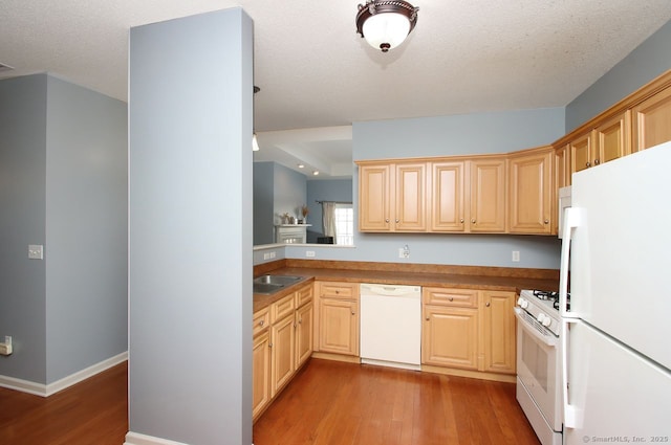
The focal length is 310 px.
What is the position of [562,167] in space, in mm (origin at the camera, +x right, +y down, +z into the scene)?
(1805, -442, 2484)

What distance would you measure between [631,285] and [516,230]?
6.21 ft

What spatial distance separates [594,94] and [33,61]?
4.24m

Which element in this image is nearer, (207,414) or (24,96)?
(207,414)

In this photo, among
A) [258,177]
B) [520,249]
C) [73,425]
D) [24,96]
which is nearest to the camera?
[73,425]

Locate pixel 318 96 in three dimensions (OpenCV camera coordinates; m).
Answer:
(-0.16, -1.16, 2.87)

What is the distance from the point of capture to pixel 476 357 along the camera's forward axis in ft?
9.03

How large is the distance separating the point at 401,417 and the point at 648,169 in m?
2.05

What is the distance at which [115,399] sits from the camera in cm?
240

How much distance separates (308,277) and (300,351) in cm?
66

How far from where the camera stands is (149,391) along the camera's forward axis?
1.83 m

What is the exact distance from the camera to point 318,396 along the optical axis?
2480 millimetres

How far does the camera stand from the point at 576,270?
1449mm

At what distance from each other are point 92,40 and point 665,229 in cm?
296

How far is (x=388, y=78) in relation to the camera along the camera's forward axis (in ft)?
8.08

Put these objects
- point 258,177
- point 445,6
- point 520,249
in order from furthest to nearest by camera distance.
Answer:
point 258,177 > point 520,249 > point 445,6

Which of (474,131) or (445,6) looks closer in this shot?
(445,6)

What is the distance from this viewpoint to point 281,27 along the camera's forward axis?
72.4 inches

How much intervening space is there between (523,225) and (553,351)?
4.23 ft

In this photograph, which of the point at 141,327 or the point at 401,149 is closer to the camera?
the point at 141,327

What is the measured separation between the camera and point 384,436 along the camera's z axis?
79.4 inches

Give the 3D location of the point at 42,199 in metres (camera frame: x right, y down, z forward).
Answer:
(-2.29, -0.18, 2.44)

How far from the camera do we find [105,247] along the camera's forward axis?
9.39 feet
